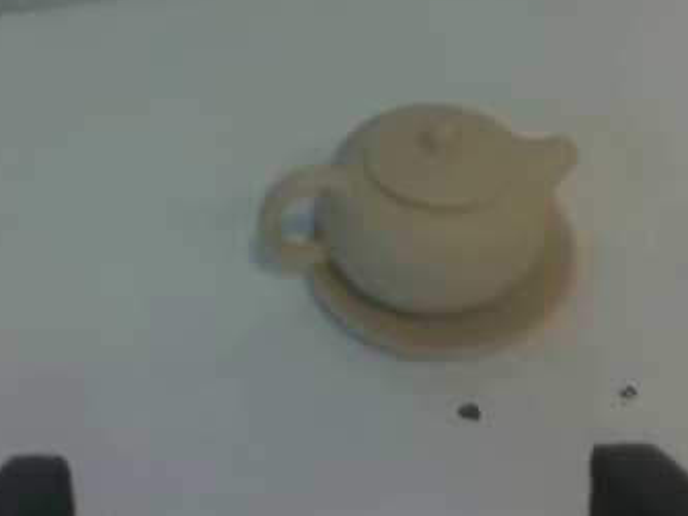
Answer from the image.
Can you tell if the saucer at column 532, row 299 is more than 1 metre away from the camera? no
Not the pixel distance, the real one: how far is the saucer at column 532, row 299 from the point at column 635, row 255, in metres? I get 0.049 metres.
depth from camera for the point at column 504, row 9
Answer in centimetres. Roughly 60.5 centimetres.
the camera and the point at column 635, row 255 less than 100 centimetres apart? yes
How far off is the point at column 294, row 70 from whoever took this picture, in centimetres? Somewhere near 57.5 centimetres.
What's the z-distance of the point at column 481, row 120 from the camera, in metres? The depth is 0.488 metres.
